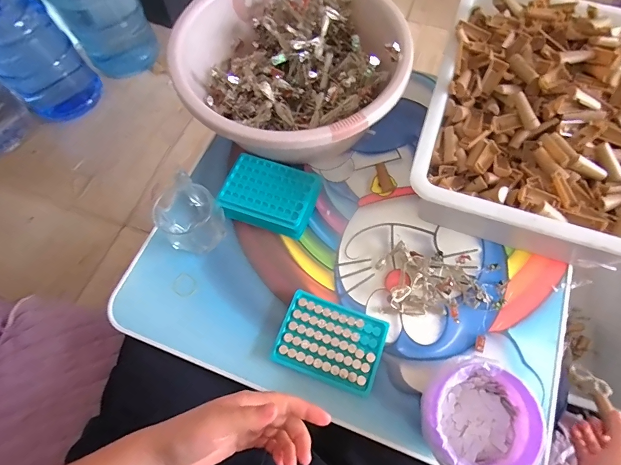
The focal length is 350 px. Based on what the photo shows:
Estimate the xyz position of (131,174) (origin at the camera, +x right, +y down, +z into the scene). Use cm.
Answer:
(-60.6, -19.8, 123.8)

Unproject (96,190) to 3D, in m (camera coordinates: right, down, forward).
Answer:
(-0.691, -0.137, 1.191)

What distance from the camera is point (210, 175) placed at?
56.9 centimetres

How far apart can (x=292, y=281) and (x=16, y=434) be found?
0.438 metres

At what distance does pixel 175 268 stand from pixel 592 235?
515mm

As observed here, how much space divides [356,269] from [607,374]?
0.676 m

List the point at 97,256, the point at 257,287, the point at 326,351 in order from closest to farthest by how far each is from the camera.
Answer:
the point at 326,351 < the point at 257,287 < the point at 97,256

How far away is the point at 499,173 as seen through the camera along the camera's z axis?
1.398ft

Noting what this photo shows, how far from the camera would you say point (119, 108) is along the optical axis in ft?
4.189

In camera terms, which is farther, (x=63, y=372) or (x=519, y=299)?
(x=63, y=372)

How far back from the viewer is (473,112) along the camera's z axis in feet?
1.497

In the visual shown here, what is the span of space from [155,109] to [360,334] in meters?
1.161

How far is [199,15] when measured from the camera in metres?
0.515

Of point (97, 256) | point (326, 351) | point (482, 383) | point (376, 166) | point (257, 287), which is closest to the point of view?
point (482, 383)

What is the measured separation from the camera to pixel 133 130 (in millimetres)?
1277

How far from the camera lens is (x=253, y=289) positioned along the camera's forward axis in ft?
1.610

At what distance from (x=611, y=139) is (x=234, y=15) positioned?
585 millimetres

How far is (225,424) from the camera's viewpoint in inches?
11.56

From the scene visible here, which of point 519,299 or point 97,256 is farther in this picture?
point 97,256

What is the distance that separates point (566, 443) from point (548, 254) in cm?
27.3

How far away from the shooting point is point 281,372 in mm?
446

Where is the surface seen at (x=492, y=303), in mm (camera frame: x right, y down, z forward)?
(246, 97, 452)

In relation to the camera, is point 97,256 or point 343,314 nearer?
point 343,314
